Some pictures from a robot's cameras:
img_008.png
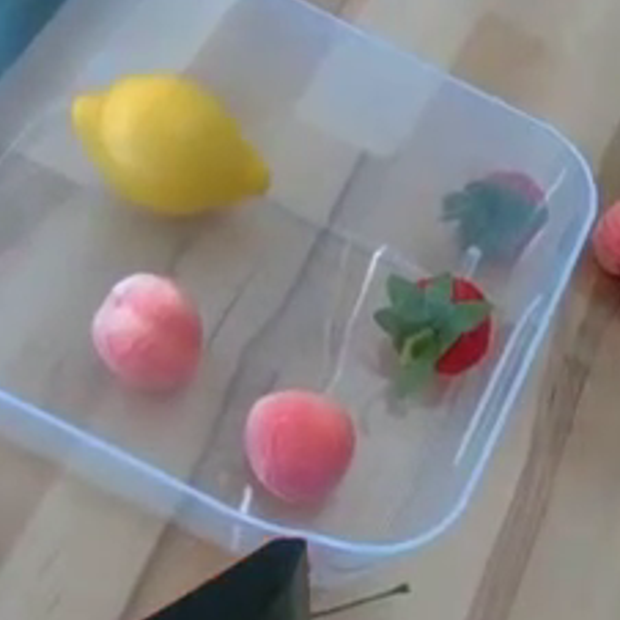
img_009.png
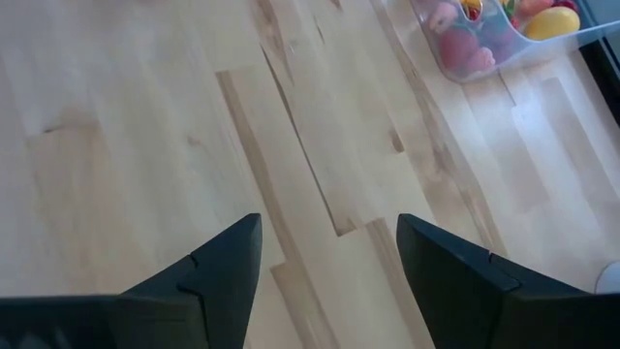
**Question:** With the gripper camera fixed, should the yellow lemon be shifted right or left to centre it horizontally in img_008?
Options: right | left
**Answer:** right

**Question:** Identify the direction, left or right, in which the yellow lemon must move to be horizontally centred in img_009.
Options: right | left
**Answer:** left

